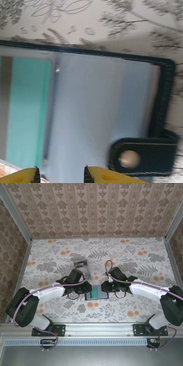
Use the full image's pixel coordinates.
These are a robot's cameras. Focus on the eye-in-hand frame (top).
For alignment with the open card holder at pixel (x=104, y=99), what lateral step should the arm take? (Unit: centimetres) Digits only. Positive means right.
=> +2.7
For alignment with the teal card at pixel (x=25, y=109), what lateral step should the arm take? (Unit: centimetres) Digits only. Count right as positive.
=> -2.8
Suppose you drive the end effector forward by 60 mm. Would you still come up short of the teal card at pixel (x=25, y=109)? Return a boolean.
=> True
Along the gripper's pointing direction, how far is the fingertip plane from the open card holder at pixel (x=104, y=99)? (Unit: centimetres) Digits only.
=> 5.5
